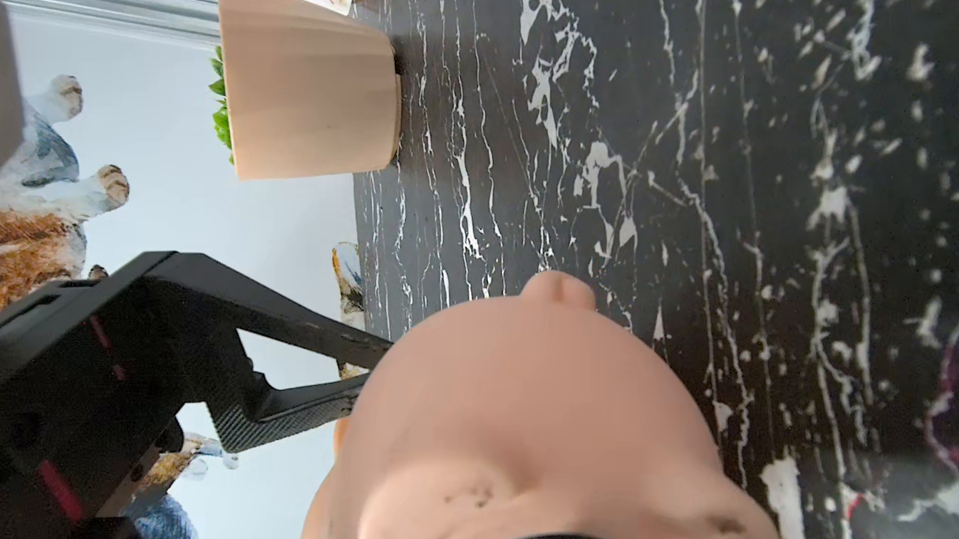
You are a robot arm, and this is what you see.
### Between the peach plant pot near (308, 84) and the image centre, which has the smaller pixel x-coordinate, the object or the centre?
the object

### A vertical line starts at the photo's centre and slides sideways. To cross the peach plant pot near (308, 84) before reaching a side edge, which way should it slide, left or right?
left

